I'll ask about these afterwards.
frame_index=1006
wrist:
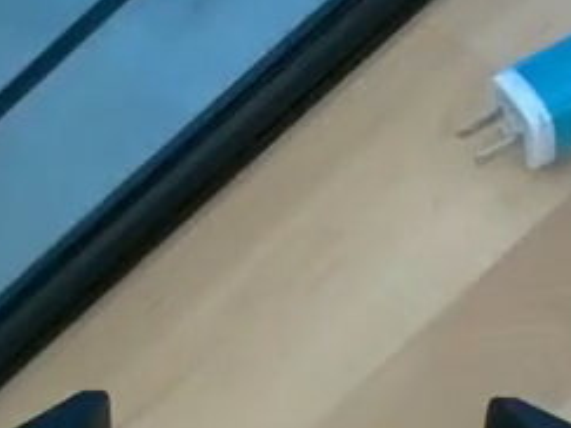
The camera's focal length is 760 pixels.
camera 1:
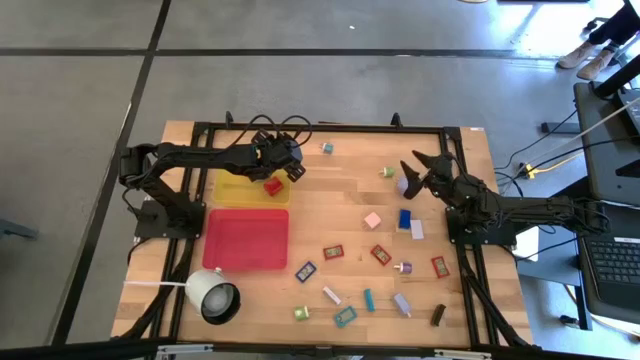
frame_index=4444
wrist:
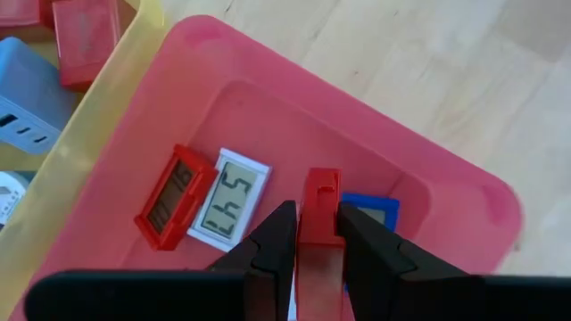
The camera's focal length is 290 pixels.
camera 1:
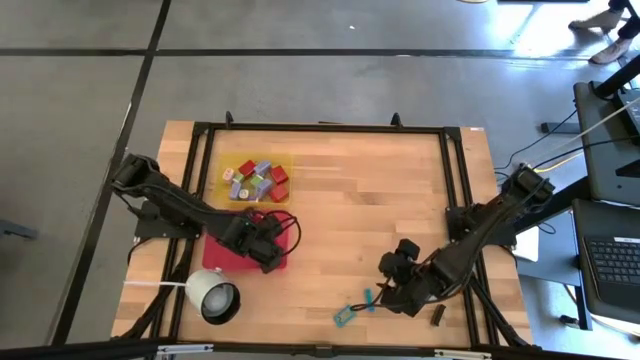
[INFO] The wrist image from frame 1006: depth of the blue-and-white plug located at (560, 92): 25 cm
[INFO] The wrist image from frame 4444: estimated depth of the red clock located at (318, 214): 10 cm
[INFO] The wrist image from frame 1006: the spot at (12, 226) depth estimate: 145 cm
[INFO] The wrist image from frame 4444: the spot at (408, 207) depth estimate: 19 cm
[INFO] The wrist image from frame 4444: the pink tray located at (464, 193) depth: 16 cm
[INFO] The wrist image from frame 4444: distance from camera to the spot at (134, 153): 16 cm
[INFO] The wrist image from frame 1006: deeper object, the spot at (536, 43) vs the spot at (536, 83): the spot at (536, 43)
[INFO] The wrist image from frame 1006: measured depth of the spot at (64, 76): 162 cm
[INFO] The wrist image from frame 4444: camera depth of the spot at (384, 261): 6 cm
